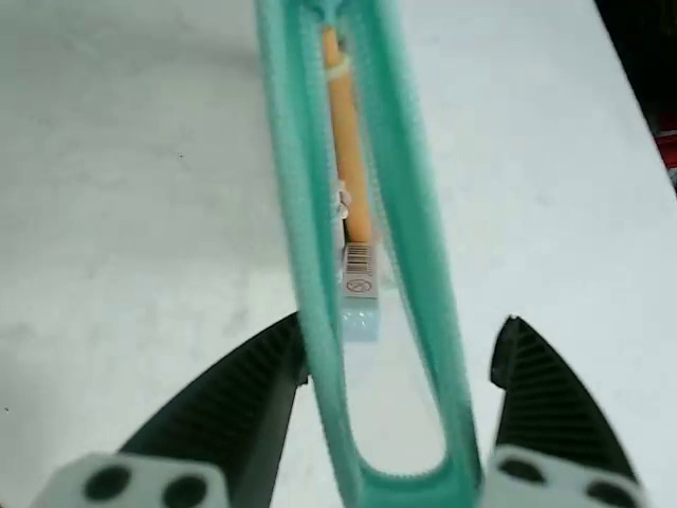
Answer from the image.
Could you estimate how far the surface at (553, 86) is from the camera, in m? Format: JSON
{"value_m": 0.337}
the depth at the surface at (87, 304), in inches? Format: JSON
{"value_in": 9.7}
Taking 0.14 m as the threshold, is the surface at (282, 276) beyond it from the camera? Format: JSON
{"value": true}
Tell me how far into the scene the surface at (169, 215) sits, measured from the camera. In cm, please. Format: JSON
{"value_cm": 25.7}
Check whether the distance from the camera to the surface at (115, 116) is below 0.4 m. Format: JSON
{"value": true}
